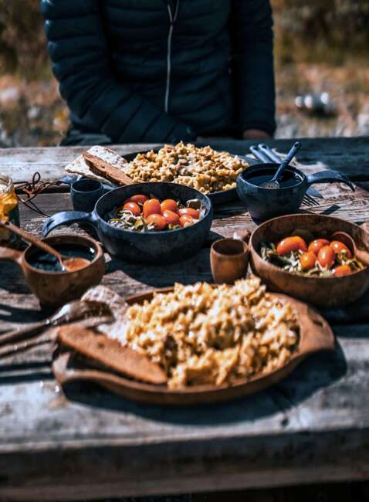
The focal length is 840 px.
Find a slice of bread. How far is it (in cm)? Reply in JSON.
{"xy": [110, 354], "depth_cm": 86.7}
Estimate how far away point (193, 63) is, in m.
1.61
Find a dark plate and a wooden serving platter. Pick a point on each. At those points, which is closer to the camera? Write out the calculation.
Dark plate: at (216, 195), depth ≈ 118.6 cm
Wooden serving platter: at (208, 392), depth ≈ 83.7 cm
Comparison: 83.7 < 118.6
Closer: wooden serving platter
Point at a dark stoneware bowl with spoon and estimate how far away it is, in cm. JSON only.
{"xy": [283, 193], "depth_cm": 111.6}
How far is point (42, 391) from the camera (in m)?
0.87
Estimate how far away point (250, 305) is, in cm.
92.3
